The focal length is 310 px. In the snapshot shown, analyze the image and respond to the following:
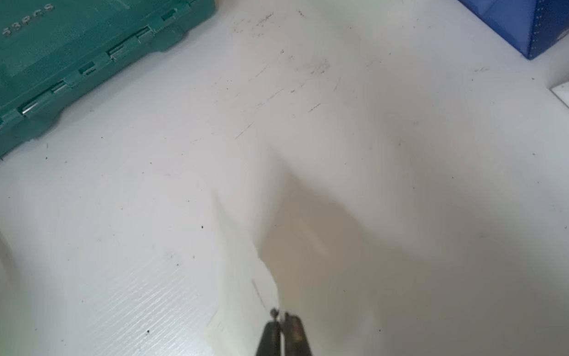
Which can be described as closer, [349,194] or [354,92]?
[349,194]

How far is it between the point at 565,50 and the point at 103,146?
0.365 m

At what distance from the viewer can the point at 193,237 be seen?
21.1 centimetres

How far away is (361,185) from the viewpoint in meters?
0.216

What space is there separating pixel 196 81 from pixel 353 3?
0.497 feet

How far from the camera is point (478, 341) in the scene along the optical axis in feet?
0.602

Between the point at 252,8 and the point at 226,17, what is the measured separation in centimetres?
2.5

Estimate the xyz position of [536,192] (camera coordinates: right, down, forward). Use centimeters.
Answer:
(16.6, 0.9, 20.8)

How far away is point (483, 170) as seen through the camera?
0.215 m

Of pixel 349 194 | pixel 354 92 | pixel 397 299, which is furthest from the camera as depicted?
pixel 354 92

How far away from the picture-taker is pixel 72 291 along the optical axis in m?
0.205

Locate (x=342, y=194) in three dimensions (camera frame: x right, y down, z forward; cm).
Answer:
(4.0, 1.0, 21.5)

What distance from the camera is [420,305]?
0.191 metres

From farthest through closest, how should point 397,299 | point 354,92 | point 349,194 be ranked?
point 354,92, point 349,194, point 397,299

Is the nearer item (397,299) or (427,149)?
(397,299)

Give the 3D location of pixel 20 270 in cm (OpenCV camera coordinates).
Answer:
(-18.2, 5.9, 21.1)

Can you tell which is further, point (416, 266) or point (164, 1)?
point (164, 1)

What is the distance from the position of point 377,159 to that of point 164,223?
157 millimetres

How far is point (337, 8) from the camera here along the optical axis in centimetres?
26.8

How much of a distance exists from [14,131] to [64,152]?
0.119 feet

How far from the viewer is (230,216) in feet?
0.704

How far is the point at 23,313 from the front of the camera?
0.665 feet

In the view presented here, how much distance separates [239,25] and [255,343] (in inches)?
9.21
